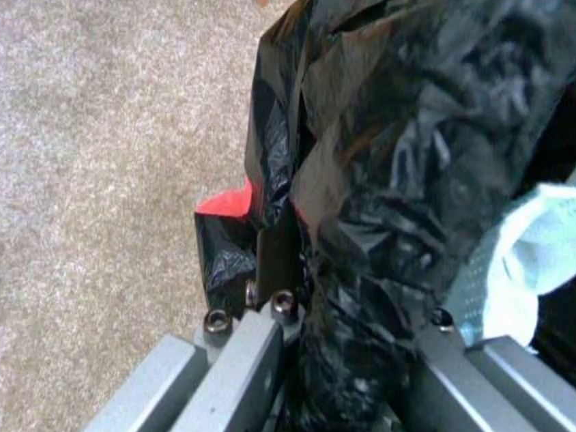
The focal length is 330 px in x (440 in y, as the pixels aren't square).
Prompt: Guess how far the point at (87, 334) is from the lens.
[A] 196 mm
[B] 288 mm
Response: B

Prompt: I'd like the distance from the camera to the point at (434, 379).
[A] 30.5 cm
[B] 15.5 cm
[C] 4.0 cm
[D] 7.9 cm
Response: D

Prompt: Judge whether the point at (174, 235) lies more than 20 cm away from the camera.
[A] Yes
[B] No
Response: A

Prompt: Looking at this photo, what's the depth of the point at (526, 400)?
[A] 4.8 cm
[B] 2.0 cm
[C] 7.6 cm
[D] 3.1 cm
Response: C

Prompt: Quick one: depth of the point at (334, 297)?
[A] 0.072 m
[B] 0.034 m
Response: A

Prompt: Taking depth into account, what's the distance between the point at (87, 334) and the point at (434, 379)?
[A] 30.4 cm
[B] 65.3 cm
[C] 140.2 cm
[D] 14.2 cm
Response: A

